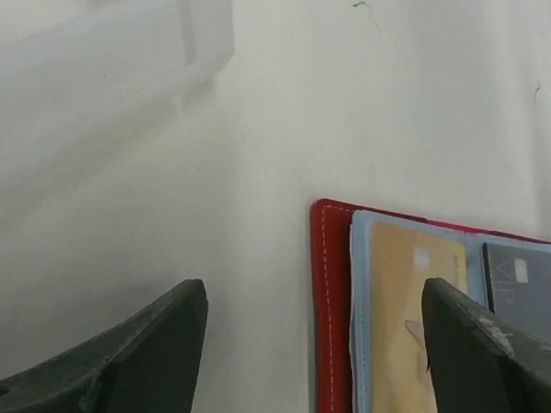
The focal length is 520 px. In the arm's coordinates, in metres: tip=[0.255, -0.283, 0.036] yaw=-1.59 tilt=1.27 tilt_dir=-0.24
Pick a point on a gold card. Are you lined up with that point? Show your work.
Gold card: pixel (416, 255)
Where the gripper would land if lowered straight down: (264, 305)
Error right in the image ≈ 0.061 m
Error up in the image ≈ 0.023 m
Image right, in the arm's axes = (cos(yaw), sin(yaw)) = (cos(-1.59), sin(-1.59)) = (-0.019, -1.000)
Image up, in the arm's axes = (-sin(yaw), cos(yaw)) = (1.000, -0.019)
Move = error right · image right + error up · image up = 0.061 · (-0.019, -1.000) + 0.023 · (1.000, -0.019) = (0.022, -0.061) m
Goal = tip + move = (0.255, -0.283) + (0.022, -0.061) = (0.277, -0.344) m
Distance to move = √(0.022² + (-0.061)²) = 0.065 m
Lined up (within 0.02 m)? 0.065 ≥ 0.02, so no
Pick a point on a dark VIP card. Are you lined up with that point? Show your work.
Dark VIP card: pixel (522, 272)
Where the gripper would land if lowered straight down: (264, 305)
Error right in the image ≈ 0.129 m
Error up in the image ≈ 0.025 m
Image right, in the arm's axes = (cos(yaw), sin(yaw)) = (cos(-1.59), sin(-1.59)) = (-0.019, -1.000)
Image up, in the arm's axes = (-sin(yaw), cos(yaw)) = (1.000, -0.019)
Move = error right · image right + error up · image up = 0.129 · (-0.019, -1.000) + 0.025 · (1.000, -0.019) = (0.023, -0.129) m
Goal = tip + move = (0.255, -0.283) + (0.023, -0.129) = (0.278, -0.412) m
Distance to move = √(0.023² + (-0.129)²) = 0.131 m
Lined up (within 0.02 m)? 0.131 ≥ 0.02, so no
